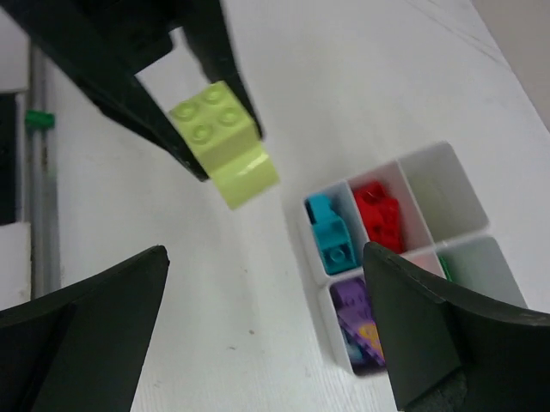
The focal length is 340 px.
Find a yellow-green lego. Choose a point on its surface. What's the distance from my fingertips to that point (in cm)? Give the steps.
Where the fingertips would meet: at (264, 252), depth ~ 14.9 cm
Yellow-green lego: at (218, 130), depth ~ 16.0 cm
Forward = object depth - fingertip depth = 16.0 - 14.9 = 1.1 cm
Right of the fingertips ~ -2.2 cm
Down from the fingertips ~ -5.6 cm
Straight-line distance = sqrt(forward**2 + right**2 + down**2) = sqrt(1.1**2 + (-2.2)**2 + (-5.6)**2) = 6.1 cm
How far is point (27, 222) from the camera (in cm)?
41.4
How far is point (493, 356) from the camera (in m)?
0.061
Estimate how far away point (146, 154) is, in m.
0.457
